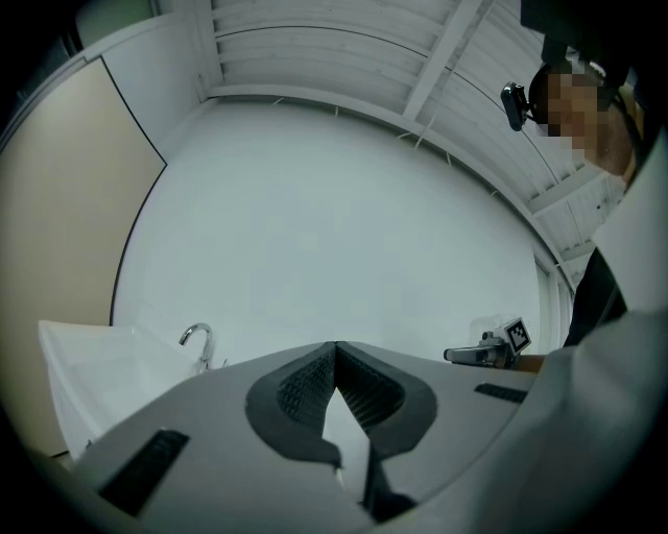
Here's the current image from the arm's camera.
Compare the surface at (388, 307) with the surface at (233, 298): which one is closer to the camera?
The surface at (233, 298).

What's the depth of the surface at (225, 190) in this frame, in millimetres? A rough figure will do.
Around 753 millimeters.

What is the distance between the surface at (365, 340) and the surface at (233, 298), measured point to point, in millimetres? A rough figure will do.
Around 597 millimeters.

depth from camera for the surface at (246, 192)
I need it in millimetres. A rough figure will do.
Around 771 millimeters.

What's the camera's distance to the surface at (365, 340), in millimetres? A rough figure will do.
Around 644 millimeters.

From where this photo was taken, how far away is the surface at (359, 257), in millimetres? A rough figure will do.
Around 765 millimeters.

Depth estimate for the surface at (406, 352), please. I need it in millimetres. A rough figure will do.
Around 657 millimeters.

